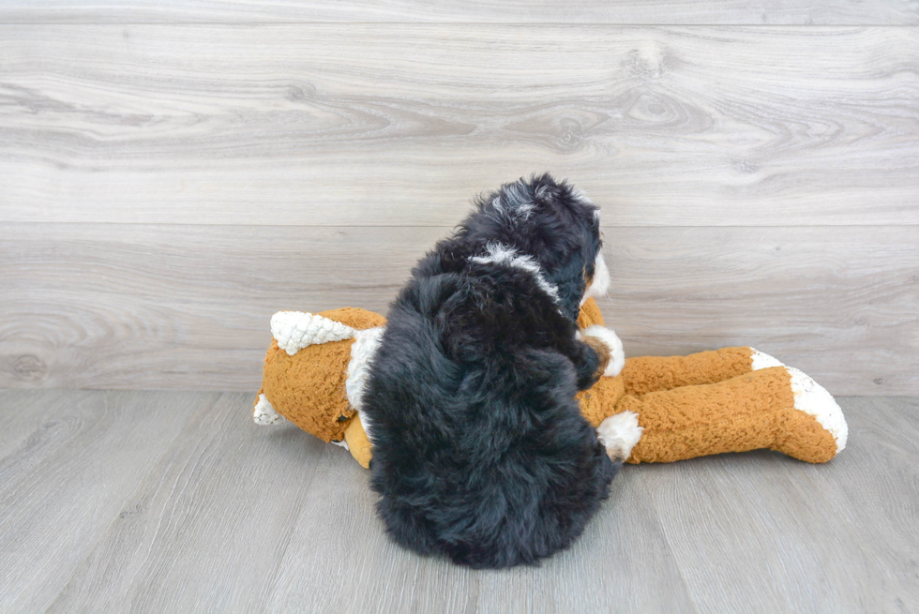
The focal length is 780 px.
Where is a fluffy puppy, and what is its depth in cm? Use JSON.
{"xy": [494, 385], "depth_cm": 56.5}
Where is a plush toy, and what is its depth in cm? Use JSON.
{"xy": [628, 397], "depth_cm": 70.7}
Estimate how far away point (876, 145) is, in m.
0.76
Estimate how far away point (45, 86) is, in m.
0.78
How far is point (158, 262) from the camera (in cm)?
81.8
